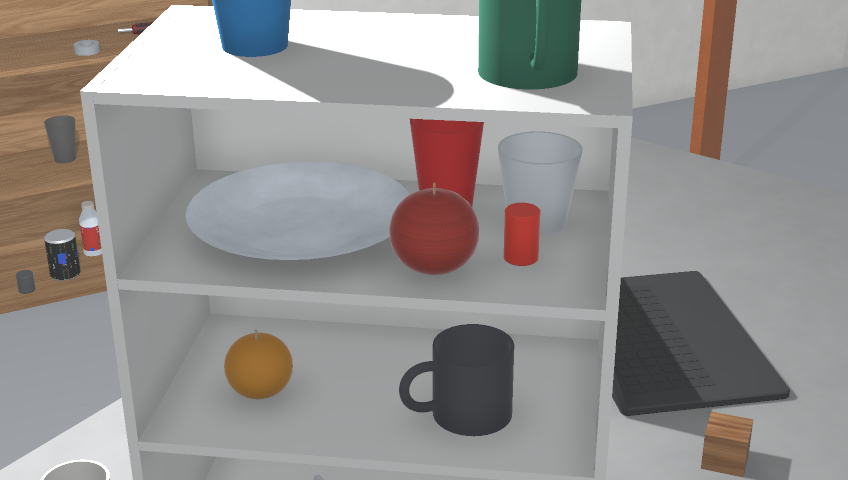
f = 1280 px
How far is it from the laptop at [684, 349] over to the plate at [296, 210], in m?
Around 0.66 metres.
Going by depth from the camera, is the cube at [726, 444] the nearer one relative to the laptop at [684, 349]?
Yep.
From the camera, how far is the cylinder at [521, 234], in m?
Around 1.14 metres.
From the camera's viewpoint, is the plate at [296, 210] closer in than pixel [692, 274]?
Yep.
Camera distance of pixel [732, 467], in m?
Around 1.47 metres.
What's the distance to pixel [299, 210] from the camera position, in m?
Around 1.25 metres.
What's the distance from my viewpoint to pixel [735, 293], in m?
Around 1.85 metres.
Which lies at the greater depth: pixel [36, 479] or pixel [519, 99]?
Pixel [36, 479].
